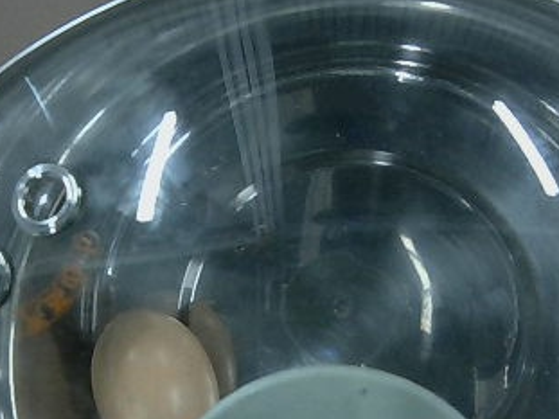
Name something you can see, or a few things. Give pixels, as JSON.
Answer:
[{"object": "lid", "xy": [550, 220]}]

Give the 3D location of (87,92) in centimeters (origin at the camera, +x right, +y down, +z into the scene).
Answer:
(-4.8, -2.9, 21.0)

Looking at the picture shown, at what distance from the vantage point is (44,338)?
0.772 feet

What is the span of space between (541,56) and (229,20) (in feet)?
0.25

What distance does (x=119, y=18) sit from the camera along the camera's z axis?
199 millimetres

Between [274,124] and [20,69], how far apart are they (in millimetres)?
71

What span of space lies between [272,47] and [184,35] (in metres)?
0.02

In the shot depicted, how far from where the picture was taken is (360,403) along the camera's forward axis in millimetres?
155

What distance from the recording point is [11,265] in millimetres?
222

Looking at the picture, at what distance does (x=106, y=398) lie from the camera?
0.816 feet

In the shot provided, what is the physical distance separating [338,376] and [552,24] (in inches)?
3.80

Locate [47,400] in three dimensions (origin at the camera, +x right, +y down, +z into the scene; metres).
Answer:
(-0.067, 0.055, 0.238)

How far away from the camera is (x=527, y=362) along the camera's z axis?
25.1 cm

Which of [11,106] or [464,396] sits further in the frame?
[464,396]

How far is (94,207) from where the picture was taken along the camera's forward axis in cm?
23.1

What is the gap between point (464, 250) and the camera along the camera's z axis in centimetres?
25.3

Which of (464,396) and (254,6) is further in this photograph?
(464,396)

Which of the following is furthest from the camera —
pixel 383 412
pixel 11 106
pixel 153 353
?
pixel 153 353
